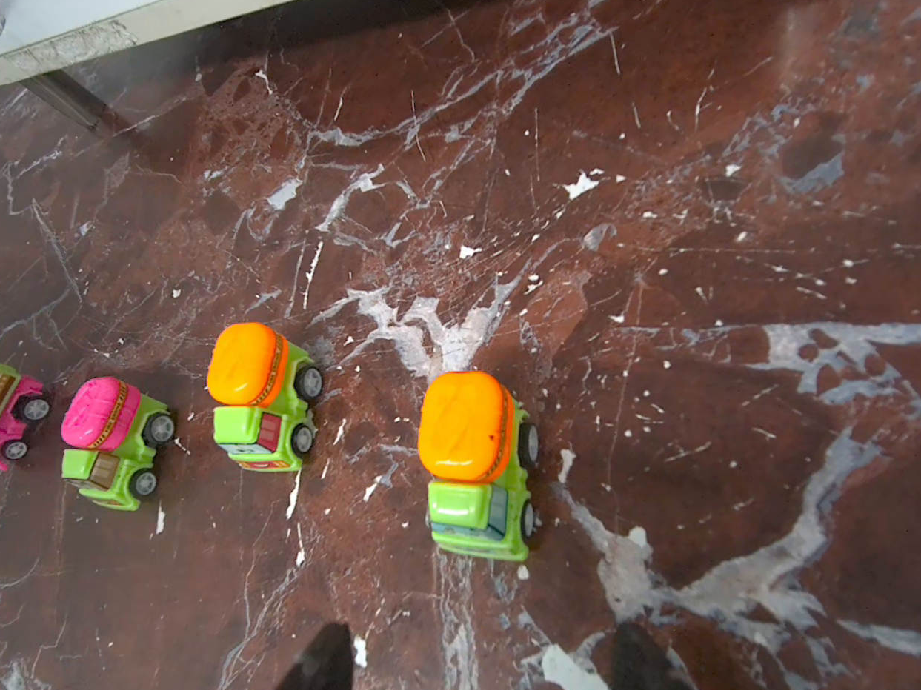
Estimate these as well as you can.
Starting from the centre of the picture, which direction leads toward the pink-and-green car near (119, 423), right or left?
left
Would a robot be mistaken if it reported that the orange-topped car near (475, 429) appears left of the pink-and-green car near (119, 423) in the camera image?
yes
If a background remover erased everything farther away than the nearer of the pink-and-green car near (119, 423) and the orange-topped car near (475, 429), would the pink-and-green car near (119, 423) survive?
no
